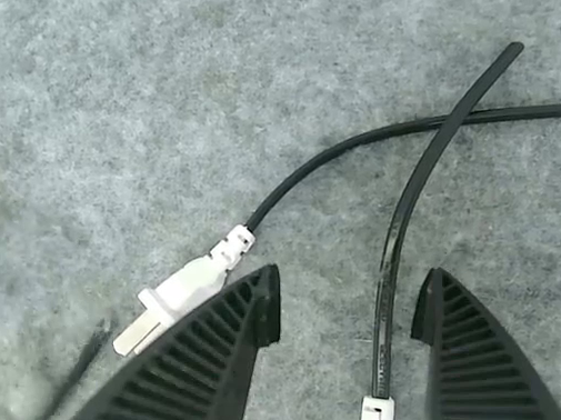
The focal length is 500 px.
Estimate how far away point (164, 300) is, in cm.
17.1
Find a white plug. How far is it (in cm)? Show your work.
Pixel: (201, 279)
Endpoints: (113, 342), (253, 235)
Apparent size = √((253 - 113)² + (342 - 235)²) = 176 px
Real size ≈ 6.2 cm
Depth = focal length · real size / apparent size = 500 · 6.2 / 176 = 17.6 cm
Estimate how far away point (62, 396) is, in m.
0.177
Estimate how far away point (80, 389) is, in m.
0.176
